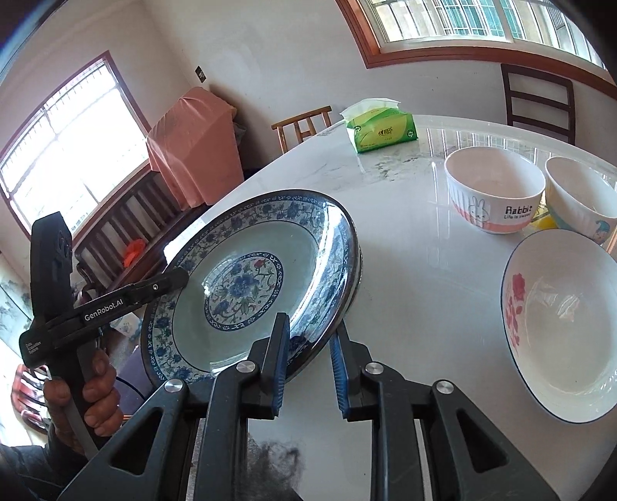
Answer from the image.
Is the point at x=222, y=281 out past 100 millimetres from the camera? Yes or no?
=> Yes
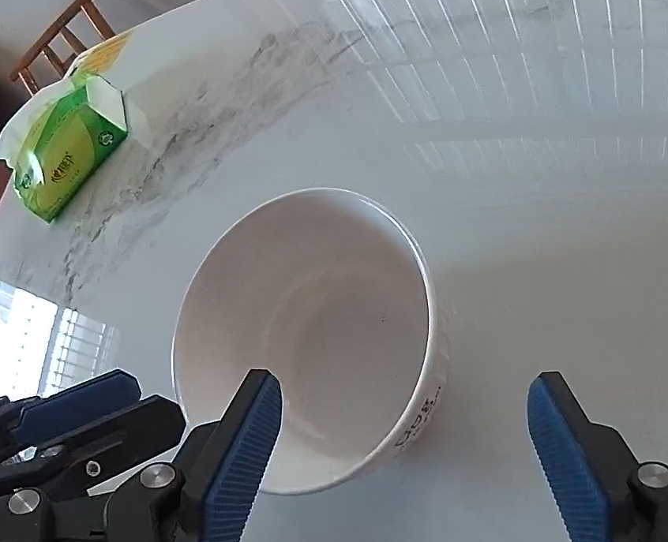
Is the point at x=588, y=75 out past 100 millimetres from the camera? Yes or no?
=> Yes
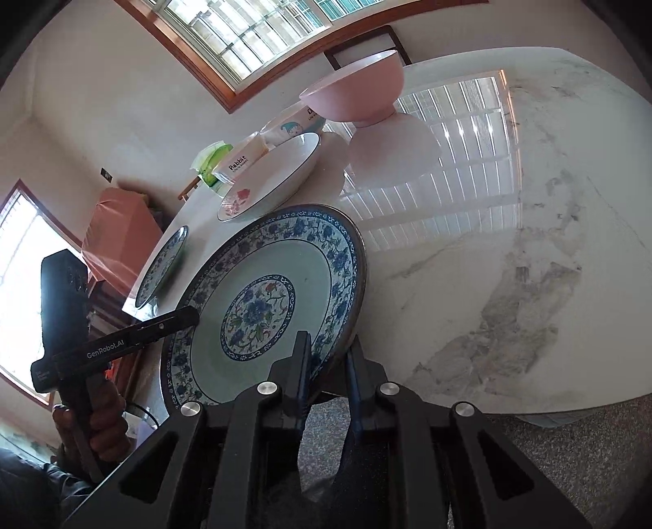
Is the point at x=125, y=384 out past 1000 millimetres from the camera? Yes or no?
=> Yes
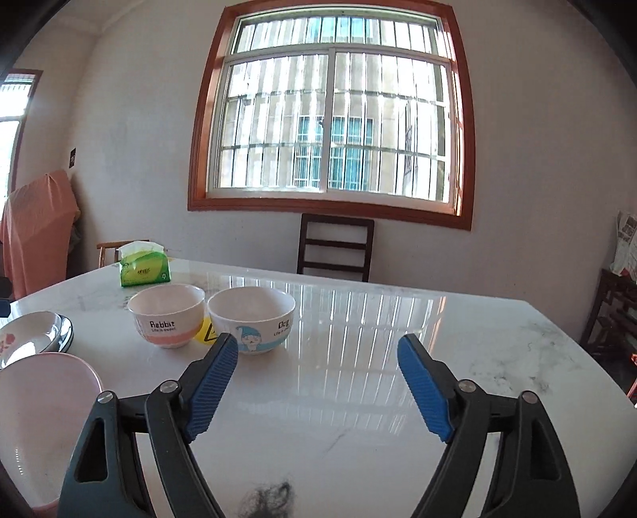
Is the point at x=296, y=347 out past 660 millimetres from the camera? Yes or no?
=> No
